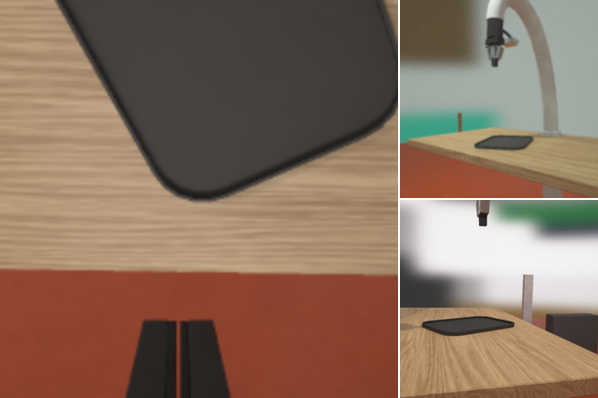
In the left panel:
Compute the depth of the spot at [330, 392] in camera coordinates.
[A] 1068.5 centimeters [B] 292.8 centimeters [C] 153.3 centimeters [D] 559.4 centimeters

[C]

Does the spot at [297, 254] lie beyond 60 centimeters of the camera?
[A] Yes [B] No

[B]

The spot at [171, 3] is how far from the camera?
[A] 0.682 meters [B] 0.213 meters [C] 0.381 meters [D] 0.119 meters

[C]

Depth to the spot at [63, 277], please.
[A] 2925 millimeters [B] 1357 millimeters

[B]

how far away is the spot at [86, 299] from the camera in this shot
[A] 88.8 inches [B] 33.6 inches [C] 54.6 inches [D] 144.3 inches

[C]

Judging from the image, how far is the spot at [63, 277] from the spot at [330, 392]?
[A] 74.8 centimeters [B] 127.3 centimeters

[A]

